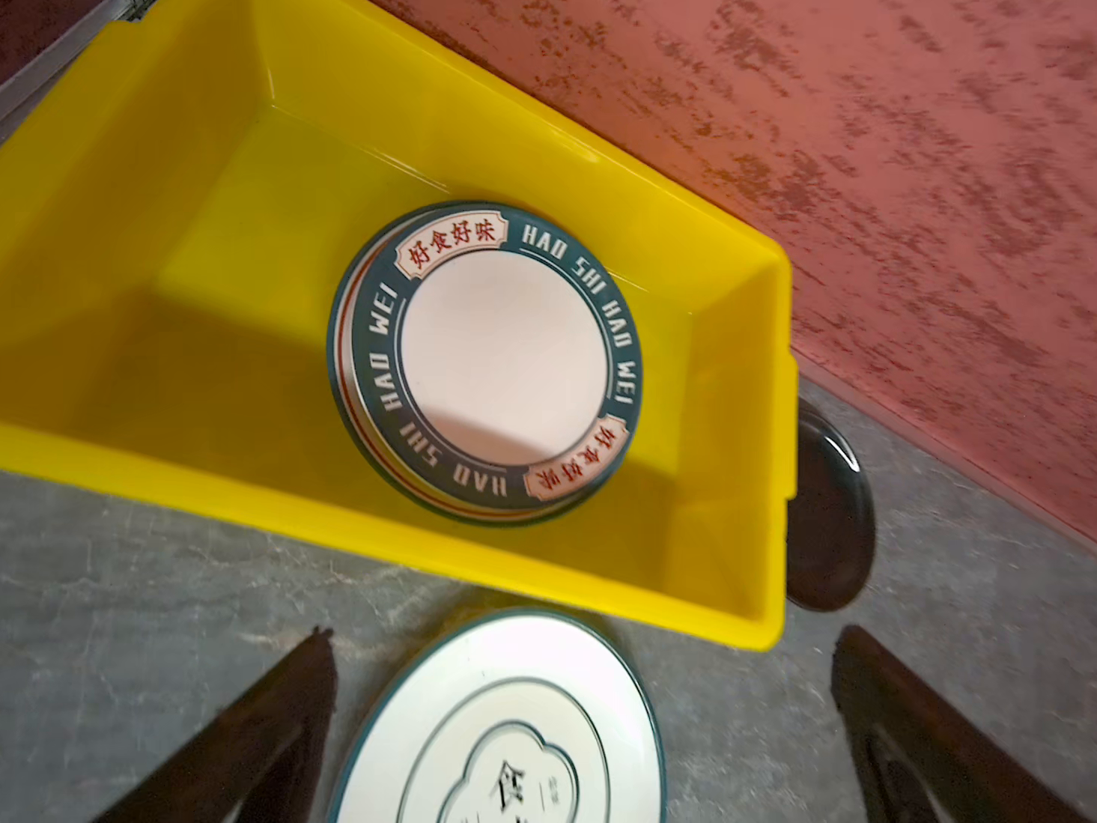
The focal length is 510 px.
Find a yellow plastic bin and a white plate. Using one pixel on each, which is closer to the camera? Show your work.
Yellow plastic bin: pixel (103, 350), depth ≈ 24.4 cm
White plate: pixel (508, 731), depth ≈ 27.9 cm
Comparison: 24.4 < 27.9
Closer: yellow plastic bin
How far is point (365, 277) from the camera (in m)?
0.282
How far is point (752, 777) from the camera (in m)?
0.340
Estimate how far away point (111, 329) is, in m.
0.245
